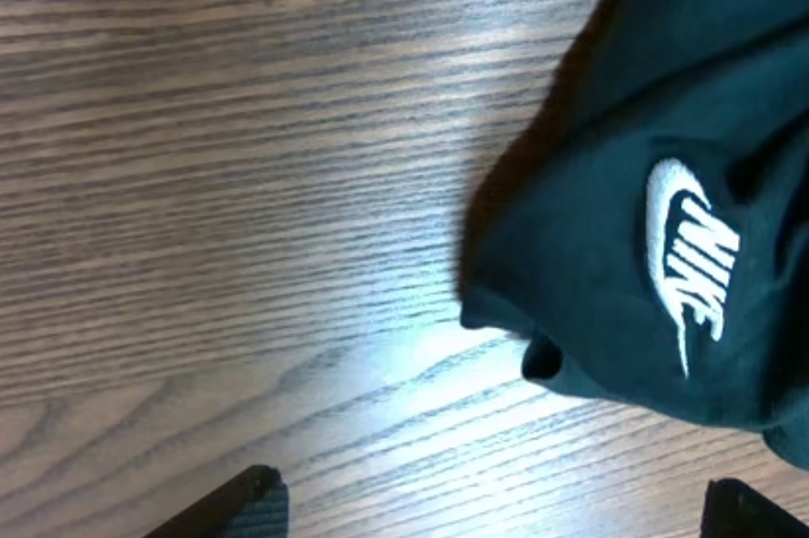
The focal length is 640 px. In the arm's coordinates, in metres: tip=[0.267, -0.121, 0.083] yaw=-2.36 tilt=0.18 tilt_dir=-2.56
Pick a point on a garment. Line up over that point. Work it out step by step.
Garment: pixel (804, 236)
Going straight down, the gripper lands at: (438, 239)
Offset right in the picture ≈ 0.097 m
Offset up in the picture ≈ 0.004 m
Picture right, in the arm's axes = (cos(yaw), sin(yaw)) = (cos(-2.36), sin(-2.36)) = (-0.710, -0.704)
Picture up, in the arm's axes = (-sin(yaw), cos(yaw)) = (0.704, -0.710)
Move = offset right · picture right + offset up · picture up = 0.097 · (-0.710, -0.704) + 0.004 · (0.704, -0.710) = (-0.066, -0.071) m
Target = tip + move = (0.267, -0.121) + (-0.066, -0.071) = (0.201, -0.192) m
Distance to move = √((-0.066)² + (-0.071)²) = 0.097 m
Lined up to begin with (within 0.02 m)? 0.097 ≥ 0.02, so no
